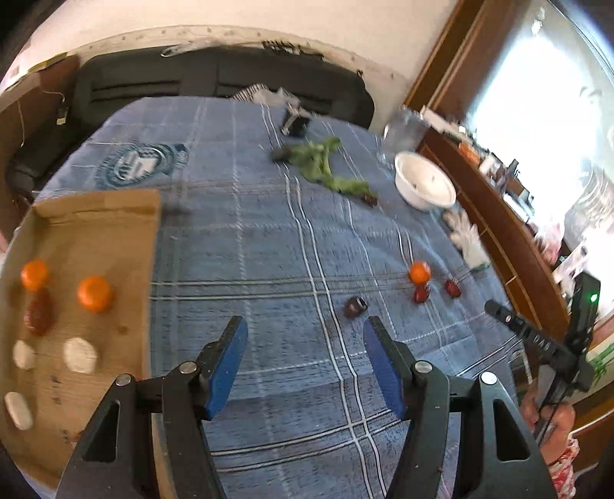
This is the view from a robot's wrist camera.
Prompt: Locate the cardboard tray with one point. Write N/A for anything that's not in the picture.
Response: 114,214

